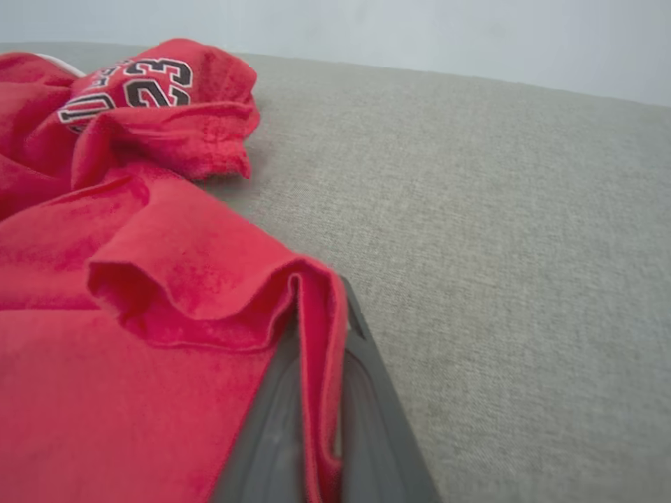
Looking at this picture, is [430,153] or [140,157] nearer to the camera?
[140,157]

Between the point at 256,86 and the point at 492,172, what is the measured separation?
186 mm

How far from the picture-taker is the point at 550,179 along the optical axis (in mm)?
188

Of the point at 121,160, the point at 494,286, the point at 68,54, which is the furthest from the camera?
the point at 68,54

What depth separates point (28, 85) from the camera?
0.547 ft

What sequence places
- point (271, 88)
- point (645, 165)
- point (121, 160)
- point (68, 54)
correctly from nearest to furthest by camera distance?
point (121, 160), point (645, 165), point (271, 88), point (68, 54)

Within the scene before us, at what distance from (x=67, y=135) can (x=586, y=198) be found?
10.19 inches

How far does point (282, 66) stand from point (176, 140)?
0.185 m

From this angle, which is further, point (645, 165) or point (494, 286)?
point (645, 165)

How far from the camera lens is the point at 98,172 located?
161mm

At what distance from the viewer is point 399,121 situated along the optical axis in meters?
0.230

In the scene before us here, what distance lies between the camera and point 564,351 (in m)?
0.120

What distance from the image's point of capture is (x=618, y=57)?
39.8cm

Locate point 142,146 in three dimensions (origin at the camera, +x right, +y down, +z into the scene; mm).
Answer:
(-89, -48, 161)

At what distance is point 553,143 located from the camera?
214 mm

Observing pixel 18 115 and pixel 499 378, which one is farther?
pixel 18 115

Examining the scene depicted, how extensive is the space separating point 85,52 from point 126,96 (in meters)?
0.264

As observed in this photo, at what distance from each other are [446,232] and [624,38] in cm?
42.7

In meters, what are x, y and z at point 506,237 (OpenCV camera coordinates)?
(0.079, -0.007, 0.158)

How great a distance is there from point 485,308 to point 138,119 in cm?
17.1

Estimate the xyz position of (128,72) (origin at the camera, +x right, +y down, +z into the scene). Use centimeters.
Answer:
(-10.0, -8.6, 16.9)

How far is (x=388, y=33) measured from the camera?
1.517ft

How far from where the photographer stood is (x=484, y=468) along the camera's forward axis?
9.8cm
